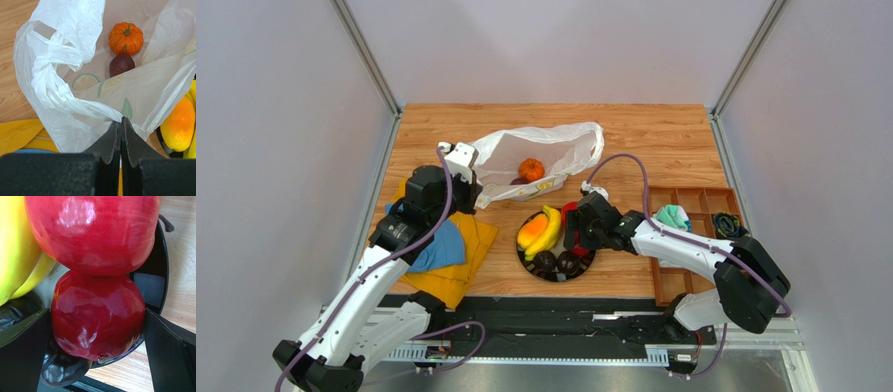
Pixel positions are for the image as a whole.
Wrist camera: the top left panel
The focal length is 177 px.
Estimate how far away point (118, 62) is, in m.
0.372
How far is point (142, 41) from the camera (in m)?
0.400
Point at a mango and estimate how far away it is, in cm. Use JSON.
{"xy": [179, 122], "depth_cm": 32.1}
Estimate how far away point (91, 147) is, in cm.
8.6
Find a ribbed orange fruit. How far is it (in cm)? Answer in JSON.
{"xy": [125, 37], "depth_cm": 38.6}
